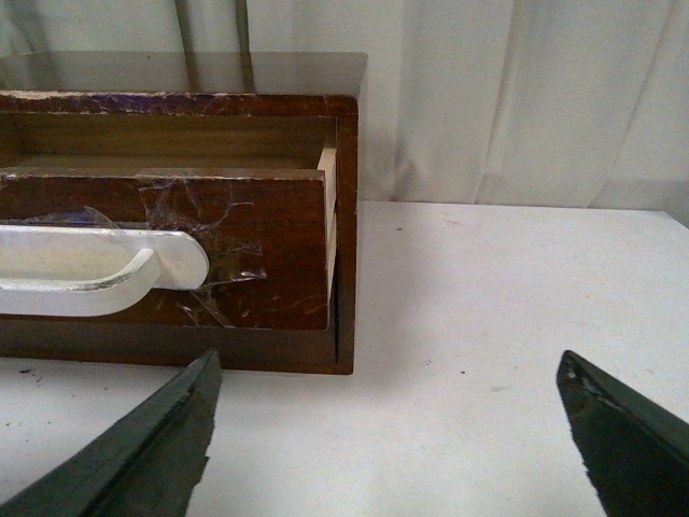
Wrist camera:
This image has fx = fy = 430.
<question>How far is the spot at pixel column 75, row 234 from where the picture was taken?</question>
<answer>Close to 18.4 cm.</answer>
<question>How far from the camera would you say the spot at pixel column 168, row 385 is?</question>
<answer>8.5 cm.</answer>
<question>Please tell me the depth of the spot at pixel column 350, row 31 as seen from the camera.</question>
<answer>Roughly 52.3 cm.</answer>
<question>The spot at pixel column 296, row 297 or the spot at pixel column 108, row 372, which one's closer?</question>
<answer>The spot at pixel column 296, row 297, I think.</answer>
<question>How far off is the spot at pixel column 44, row 452 from whoever took this picture?</question>
<answer>I'd say 29.0 cm.</answer>
